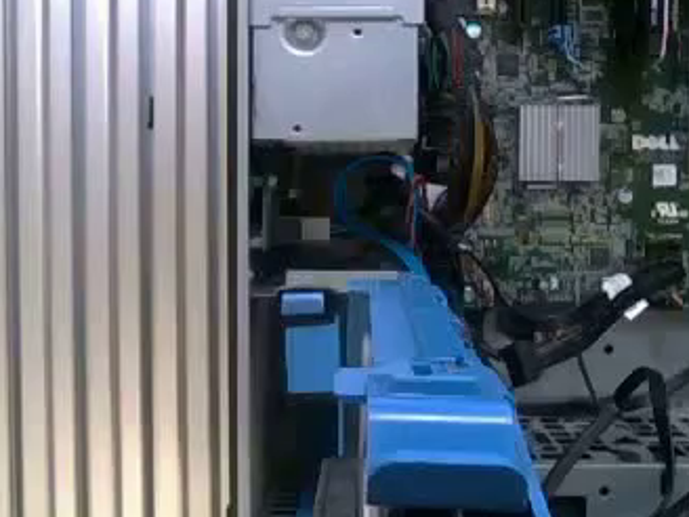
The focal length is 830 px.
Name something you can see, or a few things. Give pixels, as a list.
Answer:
- blue cable [379,192]

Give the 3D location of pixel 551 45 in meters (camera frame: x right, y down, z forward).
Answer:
(0.113, -0.116, 0.448)

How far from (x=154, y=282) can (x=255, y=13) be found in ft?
0.73

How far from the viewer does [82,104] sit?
1.587 feet

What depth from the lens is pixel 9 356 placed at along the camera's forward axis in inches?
19.38

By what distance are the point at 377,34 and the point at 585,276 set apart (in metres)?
0.21

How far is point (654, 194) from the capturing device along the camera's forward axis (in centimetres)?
45.4

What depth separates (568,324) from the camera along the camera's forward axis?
0.45 m

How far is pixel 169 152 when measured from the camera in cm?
48.4

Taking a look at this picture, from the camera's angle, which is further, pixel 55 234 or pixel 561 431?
pixel 55 234

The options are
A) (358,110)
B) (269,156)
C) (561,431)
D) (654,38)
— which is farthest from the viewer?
(561,431)

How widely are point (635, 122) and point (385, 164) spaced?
153 millimetres

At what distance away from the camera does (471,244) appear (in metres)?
0.46

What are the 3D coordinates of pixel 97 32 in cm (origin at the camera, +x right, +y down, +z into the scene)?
(-14.4, -13.2, 48.1)

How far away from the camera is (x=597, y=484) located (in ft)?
1.27

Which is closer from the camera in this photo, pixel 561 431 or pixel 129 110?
pixel 561 431

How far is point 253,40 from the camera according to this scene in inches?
12.22

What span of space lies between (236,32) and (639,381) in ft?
0.89
